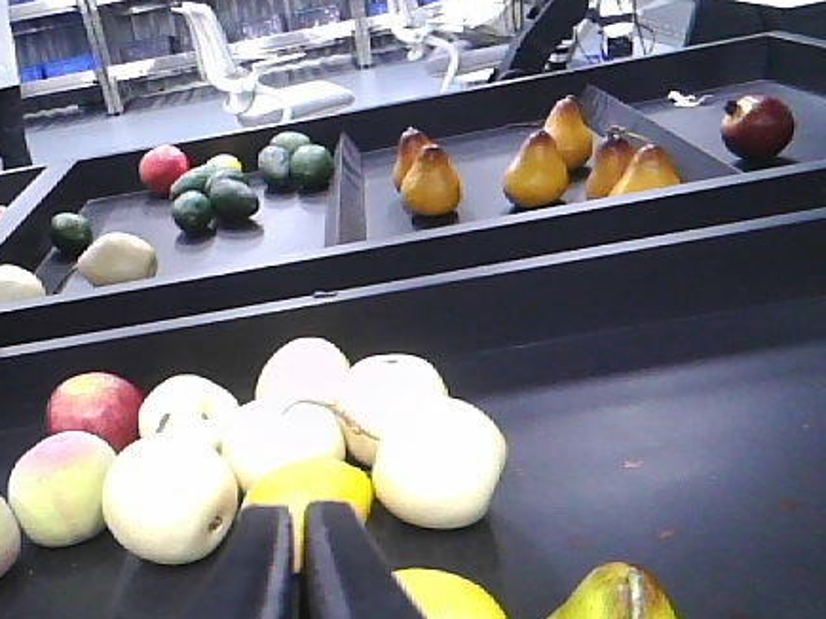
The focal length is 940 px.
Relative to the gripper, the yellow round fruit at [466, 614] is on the right.
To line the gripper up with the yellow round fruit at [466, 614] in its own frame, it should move 8 cm right and 21 cm down.
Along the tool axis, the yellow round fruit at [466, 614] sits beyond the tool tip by 26 cm.
